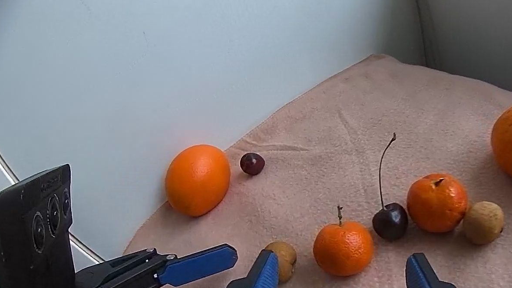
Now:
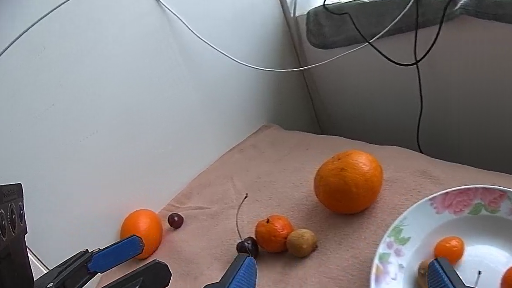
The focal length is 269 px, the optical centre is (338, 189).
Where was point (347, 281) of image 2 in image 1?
out of view
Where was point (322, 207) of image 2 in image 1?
[497, 171]
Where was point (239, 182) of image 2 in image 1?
[353, 118]
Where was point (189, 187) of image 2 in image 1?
[272, 119]
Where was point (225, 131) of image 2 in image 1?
[327, 52]
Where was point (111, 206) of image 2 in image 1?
[157, 139]
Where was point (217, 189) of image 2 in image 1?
[318, 124]
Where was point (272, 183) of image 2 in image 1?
[407, 125]
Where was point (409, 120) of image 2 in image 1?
out of view
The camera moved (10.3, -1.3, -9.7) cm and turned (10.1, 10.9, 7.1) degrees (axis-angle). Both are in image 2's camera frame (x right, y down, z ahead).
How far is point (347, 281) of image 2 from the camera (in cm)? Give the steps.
Same point in image 1: out of view, so can't triangulate
Depth by eye ≈ 22.6 cm
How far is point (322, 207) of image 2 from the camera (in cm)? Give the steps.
Same point in image 1: (497, 171)
Lens distortion: too large to triangulate
Depth by eye ≈ 30.4 cm
